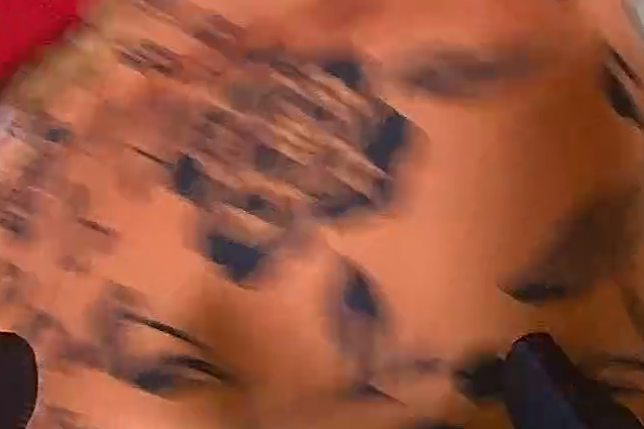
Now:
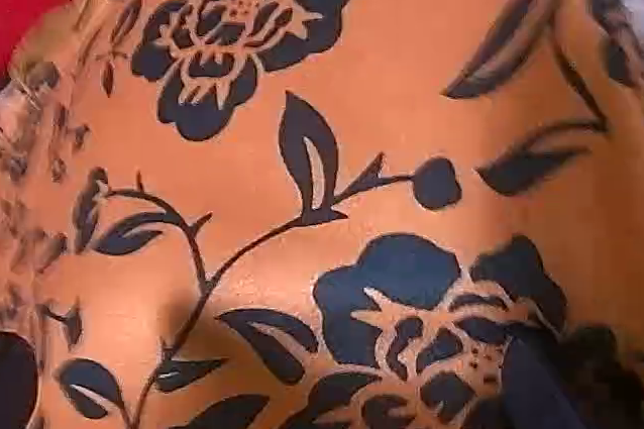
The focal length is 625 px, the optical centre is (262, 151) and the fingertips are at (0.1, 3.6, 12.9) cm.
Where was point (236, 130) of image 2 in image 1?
[283, 284]
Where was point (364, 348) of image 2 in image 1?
out of view
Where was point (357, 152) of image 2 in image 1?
[407, 333]
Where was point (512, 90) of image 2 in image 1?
[573, 305]
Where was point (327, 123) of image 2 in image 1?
[378, 296]
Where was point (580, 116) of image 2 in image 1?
[639, 354]
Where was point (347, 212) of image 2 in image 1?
[390, 392]
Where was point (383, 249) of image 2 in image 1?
out of view
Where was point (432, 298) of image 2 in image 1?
out of view
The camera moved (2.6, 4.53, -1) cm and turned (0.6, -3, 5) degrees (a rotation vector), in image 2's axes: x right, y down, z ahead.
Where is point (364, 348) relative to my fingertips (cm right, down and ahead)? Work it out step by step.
Match in image 1: out of view, so can't triangulate
Estimated depth ≈ 13.2 cm
Right of the camera ≈ 2.3 cm
Down from the camera ≈ 4.4 cm
From the fingertips = (right, down, depth) - fingertips = (2.3, 4.4, 13.2) - (0.1, 3.6, 12.9) = (2.2, 0.8, 0.3) cm
If I closed now, would that point be between the fingertips? maybe
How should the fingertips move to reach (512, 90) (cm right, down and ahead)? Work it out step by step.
Match in image 1: (573, 305)
Lens distortion: too large to triangulate
Estimated depth ≈ 12.5 cm
Right of the camera ≈ 5.3 cm
Down from the camera ≈ -1.3 cm
From the fingertips = (right, down, depth) - fingertips = (5.3, -1.3, 12.5) - (0.1, 3.6, 12.9) = (5.2, -4.9, -0.4) cm
If I closed now, would that point be between the fingertips? no
